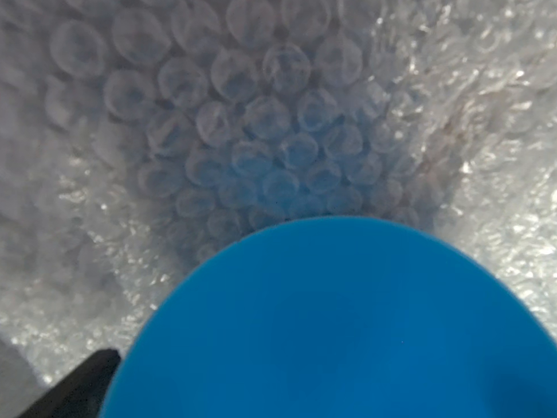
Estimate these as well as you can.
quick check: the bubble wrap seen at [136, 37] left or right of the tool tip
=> left
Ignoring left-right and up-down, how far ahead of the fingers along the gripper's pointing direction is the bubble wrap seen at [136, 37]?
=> around 1.5 cm
